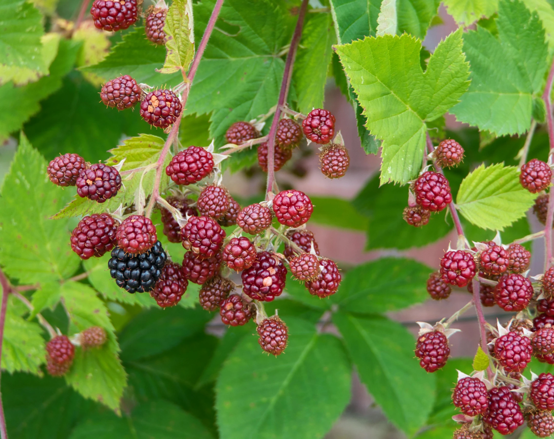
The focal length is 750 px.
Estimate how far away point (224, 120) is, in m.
0.318
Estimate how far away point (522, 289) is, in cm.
26.1
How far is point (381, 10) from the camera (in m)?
0.286
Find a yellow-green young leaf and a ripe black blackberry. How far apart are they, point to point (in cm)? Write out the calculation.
Yellow-green young leaf: at (493, 197), depth ~ 29.7 cm
Ripe black blackberry: at (137, 268), depth ~ 25.2 cm
Offset across the image ~ 13.4 cm
Depth offset = 29.7 - 25.2 = 4.5 cm
Total distance = sqrt(offset across the image**2 + depth offset**2) = sqrt(13.4**2 + 4.5**2) = 14.1 cm
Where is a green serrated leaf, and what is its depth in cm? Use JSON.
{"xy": [404, 93], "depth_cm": 27.9}
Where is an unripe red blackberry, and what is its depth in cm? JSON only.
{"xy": [264, 277], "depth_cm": 25.2}
